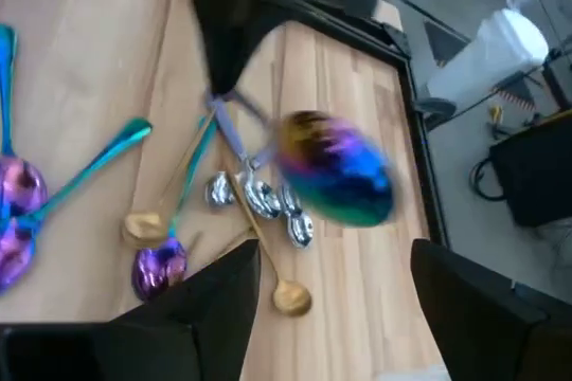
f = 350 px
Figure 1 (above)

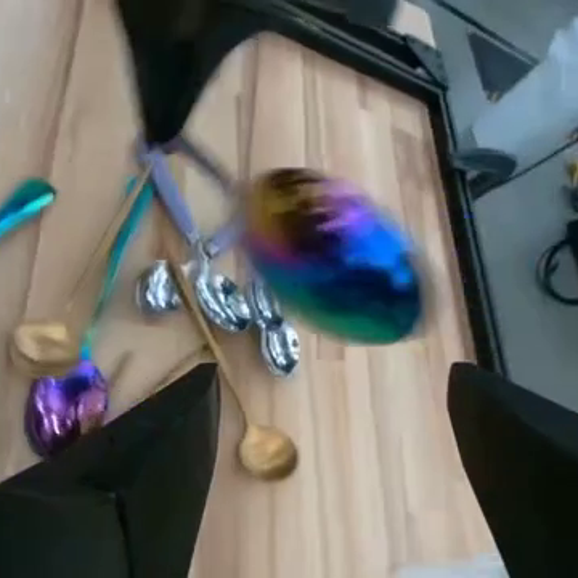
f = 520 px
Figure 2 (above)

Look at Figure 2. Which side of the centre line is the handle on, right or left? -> left
